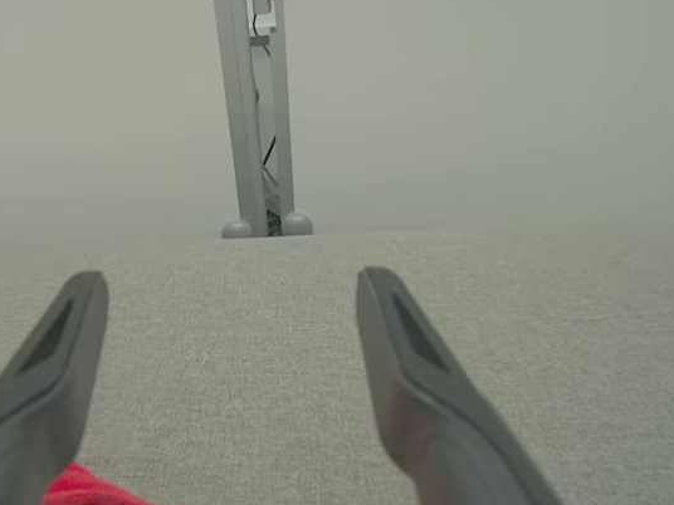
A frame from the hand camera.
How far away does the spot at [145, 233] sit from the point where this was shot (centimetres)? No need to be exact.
Somewhere near 79 cm.
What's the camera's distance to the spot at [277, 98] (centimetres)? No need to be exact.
Looks like 74 cm.
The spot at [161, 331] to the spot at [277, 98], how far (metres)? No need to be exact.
Around 0.44 m.
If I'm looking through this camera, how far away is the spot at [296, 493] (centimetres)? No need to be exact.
About 27 cm from the camera.
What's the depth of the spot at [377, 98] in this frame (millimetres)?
The spot at [377, 98] sits about 741 mm away.
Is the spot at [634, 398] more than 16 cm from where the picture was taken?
yes
